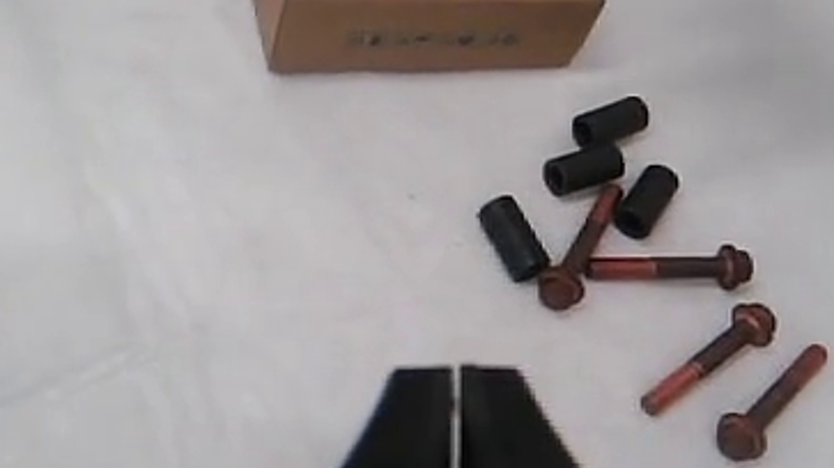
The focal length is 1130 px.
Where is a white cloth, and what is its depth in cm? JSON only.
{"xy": [72, 285], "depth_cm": 41.4}
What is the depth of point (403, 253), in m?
0.46
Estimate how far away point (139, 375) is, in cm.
40.2
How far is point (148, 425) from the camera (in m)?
0.39
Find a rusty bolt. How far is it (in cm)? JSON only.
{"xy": [752, 324], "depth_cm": 46.9}
